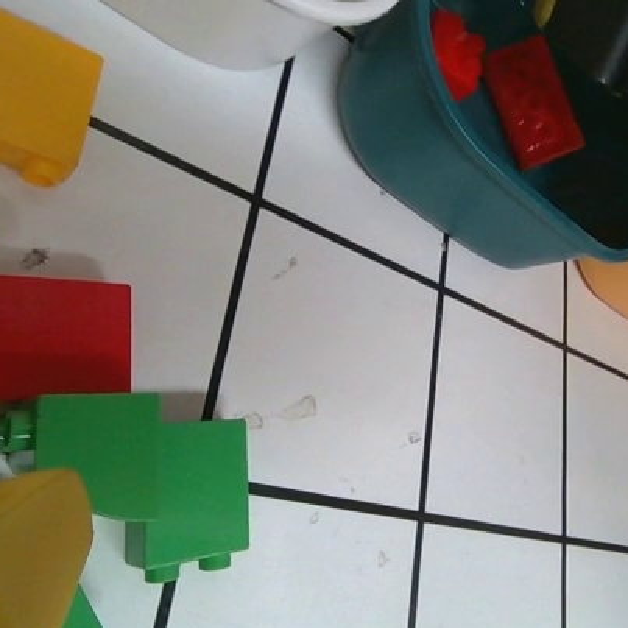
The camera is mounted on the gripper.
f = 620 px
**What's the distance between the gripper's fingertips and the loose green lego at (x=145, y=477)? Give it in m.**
It's 0.086 metres.

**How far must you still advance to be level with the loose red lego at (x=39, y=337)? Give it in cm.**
About 6.6 centimetres.

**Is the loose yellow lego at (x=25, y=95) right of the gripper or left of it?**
Should be left.

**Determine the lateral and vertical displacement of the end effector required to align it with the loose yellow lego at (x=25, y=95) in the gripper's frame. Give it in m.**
It's 0.101 metres left and 0.042 metres up.

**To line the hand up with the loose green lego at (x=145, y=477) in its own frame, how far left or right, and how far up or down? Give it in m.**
The gripper should go 0.061 metres left and 0.040 metres down.

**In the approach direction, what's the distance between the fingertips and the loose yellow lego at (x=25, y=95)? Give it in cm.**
10.5 centimetres in the pointing direction.

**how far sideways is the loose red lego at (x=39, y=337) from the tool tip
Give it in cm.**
Just about 9.1 centimetres left.

